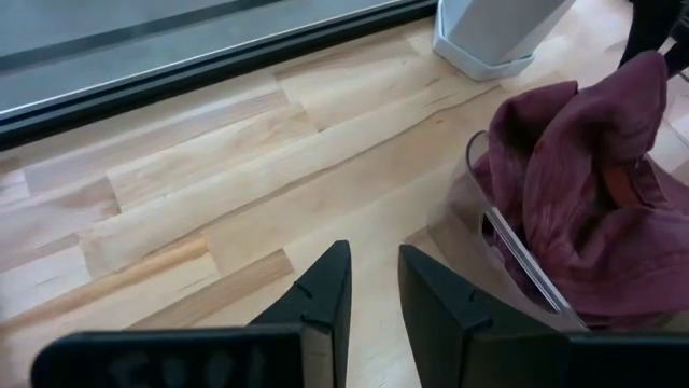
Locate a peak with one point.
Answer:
[646,65]

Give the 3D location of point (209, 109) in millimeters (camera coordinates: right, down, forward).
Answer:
(-135, -86, 338)

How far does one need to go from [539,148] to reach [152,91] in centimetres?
33.1

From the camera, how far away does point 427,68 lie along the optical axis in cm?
40.7

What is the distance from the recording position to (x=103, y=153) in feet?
0.996

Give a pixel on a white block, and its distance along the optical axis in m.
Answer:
[495,33], 0.361 m

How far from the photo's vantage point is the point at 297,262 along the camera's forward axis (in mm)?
291

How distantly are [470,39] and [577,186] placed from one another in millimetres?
220

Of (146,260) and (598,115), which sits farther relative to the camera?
(146,260)

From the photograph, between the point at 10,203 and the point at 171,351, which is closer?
the point at 171,351

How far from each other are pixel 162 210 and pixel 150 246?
0.102ft

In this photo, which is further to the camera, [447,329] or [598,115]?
[598,115]

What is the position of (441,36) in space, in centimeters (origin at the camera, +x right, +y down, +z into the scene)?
(10.9, -18.6, 40.0)

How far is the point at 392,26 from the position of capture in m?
0.425

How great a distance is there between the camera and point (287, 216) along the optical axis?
30.6cm

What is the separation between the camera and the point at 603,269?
235mm

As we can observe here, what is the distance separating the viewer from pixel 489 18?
0.350m

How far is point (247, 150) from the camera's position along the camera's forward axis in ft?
1.071

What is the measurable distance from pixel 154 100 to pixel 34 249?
0.158 meters
